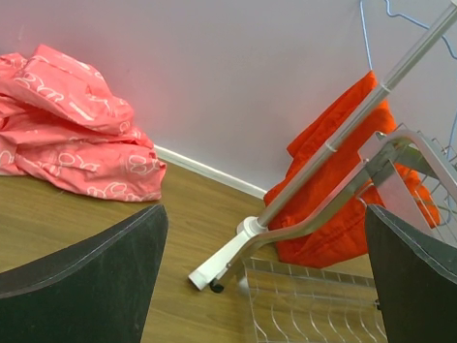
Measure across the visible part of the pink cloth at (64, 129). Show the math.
Actual size ≈ 19.3 cm
Opposite edges: (54, 184), (77, 61)
Size in pixels = sqrt((77 - 54)^2 + (184 - 61)^2) = 125 px
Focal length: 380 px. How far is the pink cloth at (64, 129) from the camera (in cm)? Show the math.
Distance from the camera = focal length * actual size / size in pixels = 380 * 19.3 / 125 = 58.7 cm
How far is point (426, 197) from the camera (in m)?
0.54
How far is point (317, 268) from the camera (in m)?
0.67
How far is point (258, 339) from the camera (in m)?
0.59
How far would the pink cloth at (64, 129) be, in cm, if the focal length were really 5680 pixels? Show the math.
Distance from the camera = focal length * actual size / size in pixels = 5680 * 19.3 / 125 = 877.0 cm
